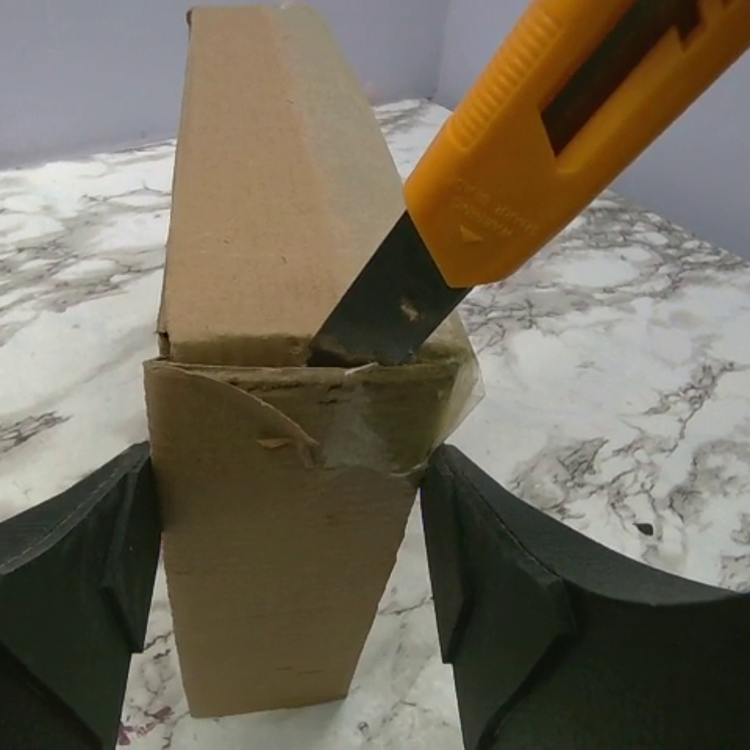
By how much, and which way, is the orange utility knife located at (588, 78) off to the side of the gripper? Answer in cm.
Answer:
right 3.7 centimetres
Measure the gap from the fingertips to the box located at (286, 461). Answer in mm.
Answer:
around 19 millimetres
